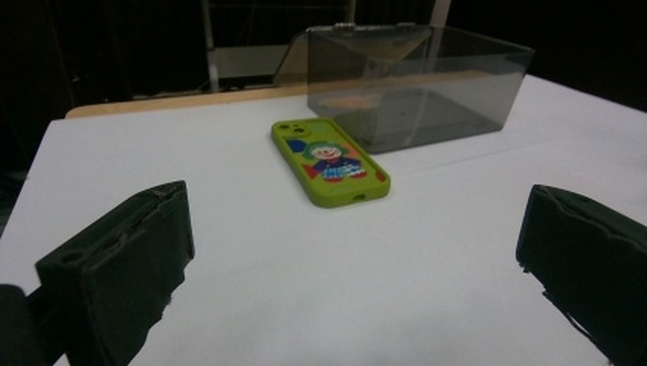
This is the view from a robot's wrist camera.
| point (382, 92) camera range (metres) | 0.316 |
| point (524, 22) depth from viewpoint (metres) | 1.161 |
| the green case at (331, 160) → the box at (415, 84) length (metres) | 0.112 |
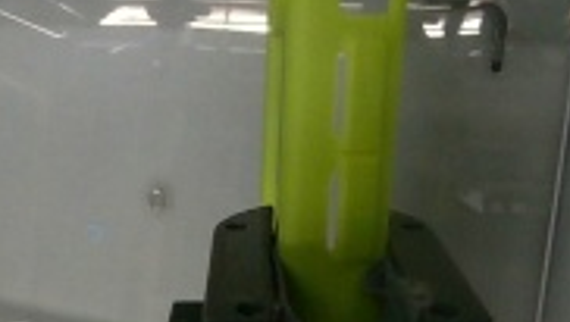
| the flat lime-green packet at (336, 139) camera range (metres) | 0.089 |
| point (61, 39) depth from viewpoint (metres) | 0.226 |
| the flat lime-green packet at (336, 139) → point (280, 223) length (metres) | 0.014 |
